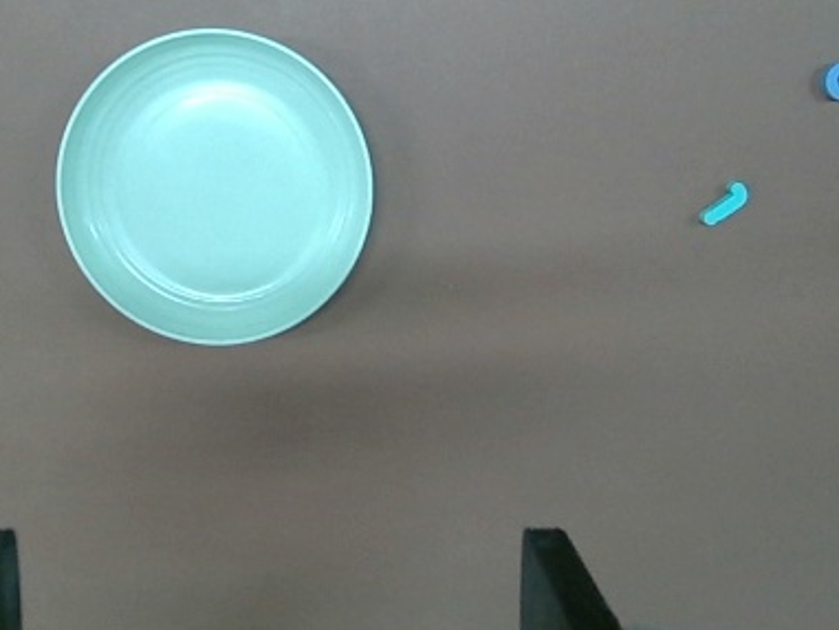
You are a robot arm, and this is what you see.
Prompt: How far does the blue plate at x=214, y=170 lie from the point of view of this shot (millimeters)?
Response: 546mm

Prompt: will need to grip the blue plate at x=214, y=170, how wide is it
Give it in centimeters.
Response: 19.5cm

